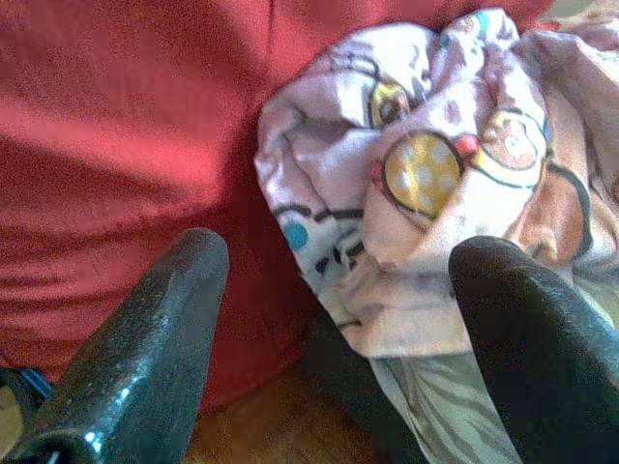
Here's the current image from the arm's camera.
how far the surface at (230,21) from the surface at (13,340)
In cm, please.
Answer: About 32.5cm, straight-line.
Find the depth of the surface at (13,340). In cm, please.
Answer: It's about 33.8cm away.
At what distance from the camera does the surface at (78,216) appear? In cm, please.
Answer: Looks like 26.9cm.
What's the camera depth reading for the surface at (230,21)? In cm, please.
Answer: Roughly 23.1cm.
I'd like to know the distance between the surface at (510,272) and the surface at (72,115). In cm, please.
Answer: 22.3cm
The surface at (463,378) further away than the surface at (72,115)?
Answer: yes
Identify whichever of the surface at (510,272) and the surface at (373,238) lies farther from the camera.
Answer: The surface at (373,238) is more distant.
